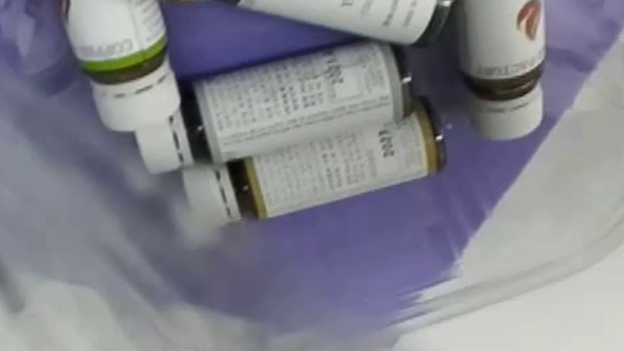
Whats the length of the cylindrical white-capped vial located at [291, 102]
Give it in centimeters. Approx. 7.7 centimeters
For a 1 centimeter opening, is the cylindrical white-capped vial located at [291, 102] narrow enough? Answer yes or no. No
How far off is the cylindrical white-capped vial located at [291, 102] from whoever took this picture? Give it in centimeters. Approx. 26.9 centimeters
